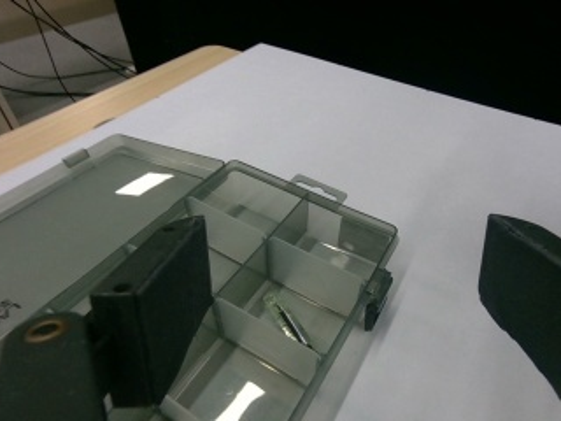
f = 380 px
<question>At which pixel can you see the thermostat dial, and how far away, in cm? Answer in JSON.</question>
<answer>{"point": null, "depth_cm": null}</answer>
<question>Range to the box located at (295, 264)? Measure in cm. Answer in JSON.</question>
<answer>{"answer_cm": 22.4}</answer>
